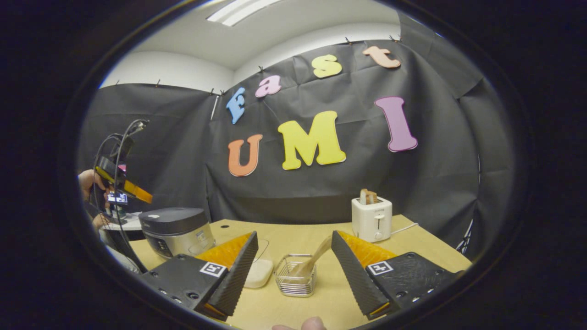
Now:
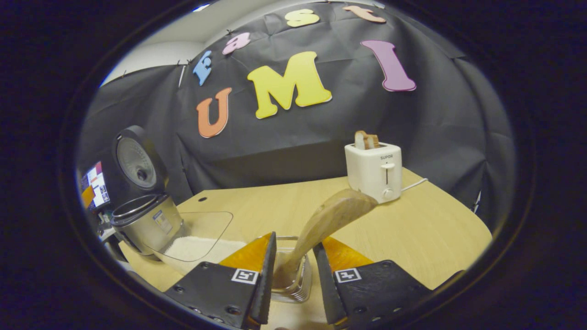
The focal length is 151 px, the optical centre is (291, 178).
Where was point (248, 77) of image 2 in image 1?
[278, 129]
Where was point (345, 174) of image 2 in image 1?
[350, 220]
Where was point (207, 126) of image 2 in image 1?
[238, 166]
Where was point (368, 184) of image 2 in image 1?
[364, 229]
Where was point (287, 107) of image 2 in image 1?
[309, 163]
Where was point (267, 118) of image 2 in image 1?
[292, 170]
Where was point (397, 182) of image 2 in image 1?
[387, 227]
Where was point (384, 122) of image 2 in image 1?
[386, 179]
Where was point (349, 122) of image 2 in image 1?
[358, 180]
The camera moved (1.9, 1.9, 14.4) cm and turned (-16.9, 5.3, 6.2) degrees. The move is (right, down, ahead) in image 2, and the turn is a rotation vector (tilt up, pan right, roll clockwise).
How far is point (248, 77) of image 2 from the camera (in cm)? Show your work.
Match in image 1: (278, 129)
Lens distortion: too large to triangulate
Depth ≈ 55.8 cm
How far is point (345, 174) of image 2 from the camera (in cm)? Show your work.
Match in image 1: (350, 220)
Lens distortion: too large to triangulate
Depth ≈ 60.0 cm
